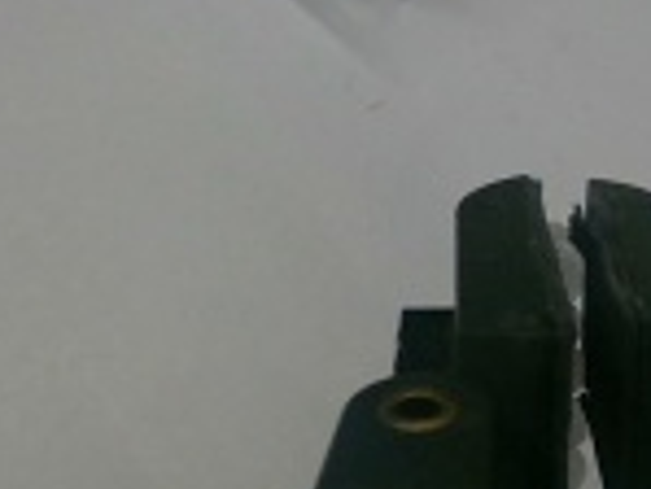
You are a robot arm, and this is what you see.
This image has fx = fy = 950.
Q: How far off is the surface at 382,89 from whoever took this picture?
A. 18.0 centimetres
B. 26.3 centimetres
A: B
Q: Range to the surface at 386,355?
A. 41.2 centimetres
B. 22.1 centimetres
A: B
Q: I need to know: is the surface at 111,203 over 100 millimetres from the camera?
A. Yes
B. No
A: A
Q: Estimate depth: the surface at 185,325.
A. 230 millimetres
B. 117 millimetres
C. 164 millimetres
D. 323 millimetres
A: A
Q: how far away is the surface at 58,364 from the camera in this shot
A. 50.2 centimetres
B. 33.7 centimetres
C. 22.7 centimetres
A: C
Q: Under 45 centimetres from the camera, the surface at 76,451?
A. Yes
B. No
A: A
